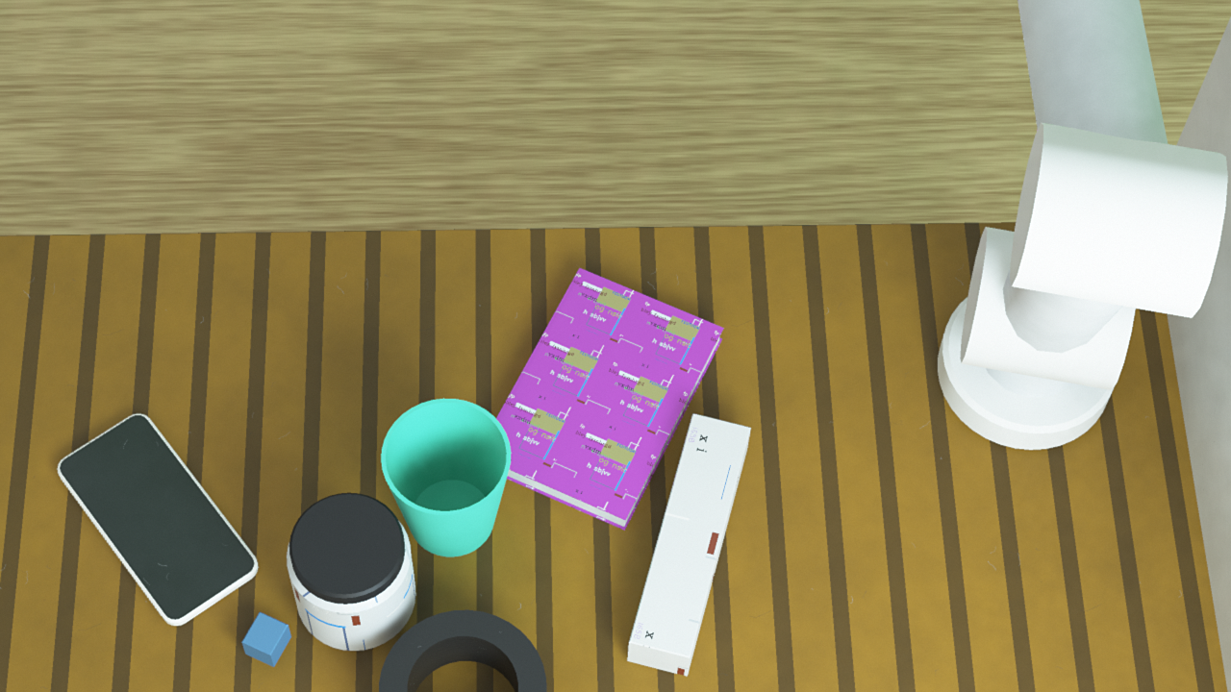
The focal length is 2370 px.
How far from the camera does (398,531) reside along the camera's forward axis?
162.2cm

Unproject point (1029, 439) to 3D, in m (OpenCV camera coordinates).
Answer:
(0.306, 0.069, 1.754)

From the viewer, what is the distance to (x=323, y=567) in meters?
1.608

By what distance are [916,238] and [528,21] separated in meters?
1.061

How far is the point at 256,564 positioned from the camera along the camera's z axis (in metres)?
1.705

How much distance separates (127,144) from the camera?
2.721 metres

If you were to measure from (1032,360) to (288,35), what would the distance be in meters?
1.360

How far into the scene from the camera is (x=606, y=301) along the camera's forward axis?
5.914 ft

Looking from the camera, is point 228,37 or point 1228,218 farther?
point 228,37

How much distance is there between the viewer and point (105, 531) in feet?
5.620

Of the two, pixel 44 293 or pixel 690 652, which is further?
pixel 44 293

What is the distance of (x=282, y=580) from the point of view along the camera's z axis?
1707 mm

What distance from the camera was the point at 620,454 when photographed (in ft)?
5.714

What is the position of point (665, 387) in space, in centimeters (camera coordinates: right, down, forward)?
(3.8, 3.1, 176.9)

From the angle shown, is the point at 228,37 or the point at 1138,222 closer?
the point at 1138,222

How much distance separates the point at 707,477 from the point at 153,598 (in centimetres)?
40.5

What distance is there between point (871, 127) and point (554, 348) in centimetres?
106.5
